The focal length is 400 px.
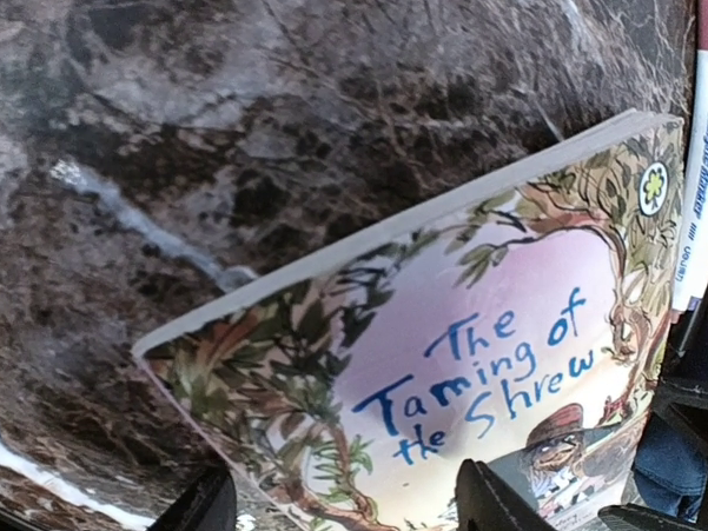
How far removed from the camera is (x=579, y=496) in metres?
0.141

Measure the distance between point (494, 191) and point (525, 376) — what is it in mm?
50

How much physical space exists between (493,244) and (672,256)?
63 millimetres

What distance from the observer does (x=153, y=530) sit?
6.1cm

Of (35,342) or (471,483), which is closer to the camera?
(35,342)

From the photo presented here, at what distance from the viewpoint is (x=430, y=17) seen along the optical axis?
62mm

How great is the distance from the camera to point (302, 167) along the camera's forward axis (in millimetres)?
67

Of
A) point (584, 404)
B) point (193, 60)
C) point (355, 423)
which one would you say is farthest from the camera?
point (584, 404)

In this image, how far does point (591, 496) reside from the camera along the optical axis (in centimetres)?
14.6

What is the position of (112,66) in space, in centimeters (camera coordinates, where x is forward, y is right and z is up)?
(5.0, -3.8, 3.2)

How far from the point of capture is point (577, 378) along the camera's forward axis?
0.323ft

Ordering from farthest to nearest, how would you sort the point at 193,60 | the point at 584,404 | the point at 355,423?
the point at 584,404 → the point at 355,423 → the point at 193,60

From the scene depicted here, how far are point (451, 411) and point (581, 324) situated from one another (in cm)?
3.9

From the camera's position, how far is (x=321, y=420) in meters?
0.082

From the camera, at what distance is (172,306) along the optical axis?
7.0 centimetres

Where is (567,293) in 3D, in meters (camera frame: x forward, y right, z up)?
(0.082, 0.048, -0.006)

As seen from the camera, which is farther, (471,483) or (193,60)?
(471,483)

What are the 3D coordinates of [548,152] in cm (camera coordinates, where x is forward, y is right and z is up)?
(7.8, 4.2, 2.4)

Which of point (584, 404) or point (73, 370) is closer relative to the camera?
point (73, 370)

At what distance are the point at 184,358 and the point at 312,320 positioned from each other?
0.025 m

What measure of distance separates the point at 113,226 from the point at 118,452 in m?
0.058

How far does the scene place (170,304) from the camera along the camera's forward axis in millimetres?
69

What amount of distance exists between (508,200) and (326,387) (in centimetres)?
5.0
